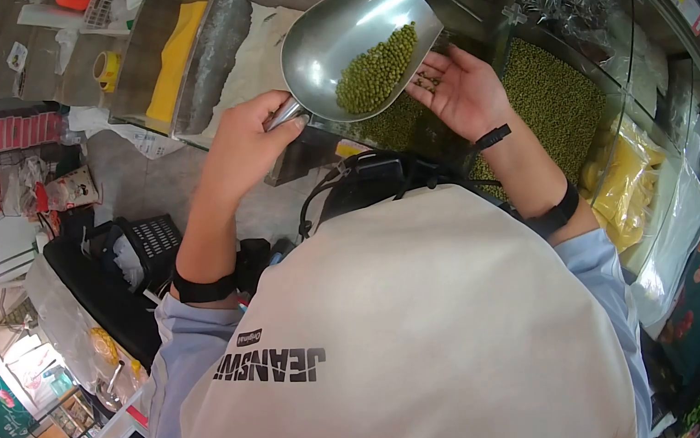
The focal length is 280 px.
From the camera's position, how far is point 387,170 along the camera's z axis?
31.5cm

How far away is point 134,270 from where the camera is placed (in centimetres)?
128.5

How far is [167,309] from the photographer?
25.5cm

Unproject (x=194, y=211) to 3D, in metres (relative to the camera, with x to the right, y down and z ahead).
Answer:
(-0.143, -0.006, 0.233)

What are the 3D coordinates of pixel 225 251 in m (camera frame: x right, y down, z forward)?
(-0.117, 0.032, 0.249)

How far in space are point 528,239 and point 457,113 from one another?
0.157m

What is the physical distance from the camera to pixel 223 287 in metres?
0.271

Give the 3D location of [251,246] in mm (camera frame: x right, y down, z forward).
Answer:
(-114, 32, 315)

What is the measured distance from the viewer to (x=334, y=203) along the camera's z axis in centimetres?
34.7

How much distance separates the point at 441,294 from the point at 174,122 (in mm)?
640

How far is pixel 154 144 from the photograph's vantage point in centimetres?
119.6

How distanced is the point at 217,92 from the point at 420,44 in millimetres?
591

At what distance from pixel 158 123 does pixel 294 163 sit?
20.80 inches

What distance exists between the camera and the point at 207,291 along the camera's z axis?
0.857 ft

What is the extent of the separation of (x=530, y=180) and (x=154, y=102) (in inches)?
38.64

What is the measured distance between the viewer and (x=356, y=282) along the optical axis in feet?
0.522

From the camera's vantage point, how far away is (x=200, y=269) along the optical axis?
24.0 centimetres
